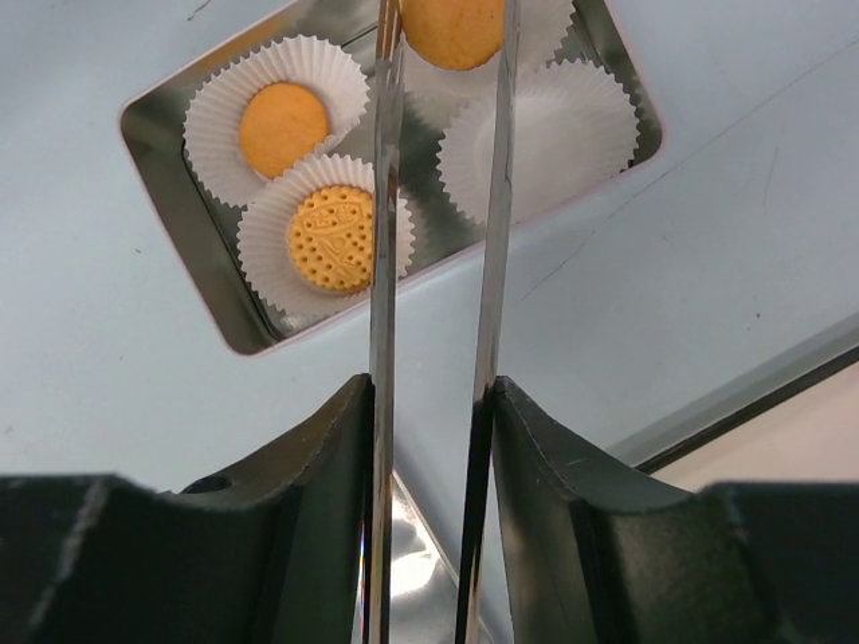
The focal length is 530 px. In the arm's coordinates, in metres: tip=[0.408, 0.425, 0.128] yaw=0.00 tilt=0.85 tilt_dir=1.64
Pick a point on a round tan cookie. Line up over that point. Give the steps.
Round tan cookie: pixel (285, 120)
Going straight down, the gripper lands at: (451, 351)
Gap right in the picture ≈ -0.075 m
Gap up in the picture ≈ 0.107 m
Picture right, in the arm's axes = (cos(yaw), sin(yaw)) = (cos(0.00), sin(0.00)) = (1.000, 0.000)
Picture up, in the arm's axes = (-sin(yaw), cos(yaw)) = (0.000, 1.000)
Move = gap right · picture right + gap up · picture up = -0.075 · (1.000, 0.000) + 0.107 · (0.000, 1.000) = (-0.075, 0.107) m
New position = tip + move = (0.408, 0.425) + (-0.075, 0.107) = (0.333, 0.532) m
Distance to move = √((-0.075)² + 0.107²) = 0.131 m
Lined up before the move (within 0.02 m)? 0.131 ≥ 0.02, so no
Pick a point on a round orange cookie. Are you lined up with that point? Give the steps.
Round orange cookie: pixel (329, 235)
Going straight down, the gripper lands at: (451, 351)
Gap right in the picture ≈ -0.054 m
Gap up in the picture ≈ 0.054 m
Picture right, in the arm's axes = (cos(yaw), sin(yaw)) = (cos(0.00), sin(0.00)) = (1.000, 0.000)
Picture up, in the arm's axes = (-sin(yaw), cos(yaw)) = (0.000, 1.000)
Move = gap right · picture right + gap up · picture up = -0.054 · (1.000, 0.000) + 0.054 · (0.000, 1.000) = (-0.054, 0.054) m
New position = tip + move = (0.408, 0.425) + (-0.054, 0.054) = (0.354, 0.479) m
Distance to move = √((-0.054)² + 0.054²) = 0.076 m
Lined up (within 0.02 m)? 0.076 ≥ 0.02, so no
